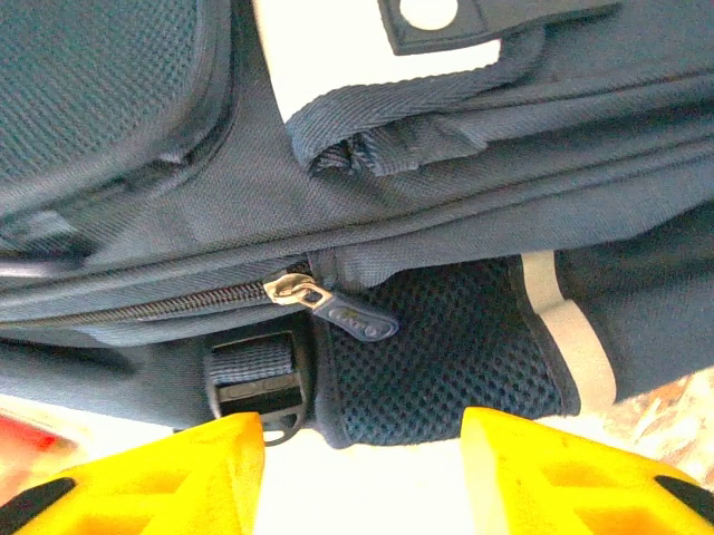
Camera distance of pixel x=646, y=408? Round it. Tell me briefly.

Approximately 18 cm.

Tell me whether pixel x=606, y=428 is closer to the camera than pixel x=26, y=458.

Yes

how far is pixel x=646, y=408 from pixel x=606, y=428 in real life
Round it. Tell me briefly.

roughly 2 cm

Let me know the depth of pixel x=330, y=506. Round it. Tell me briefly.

19 cm, roughly.

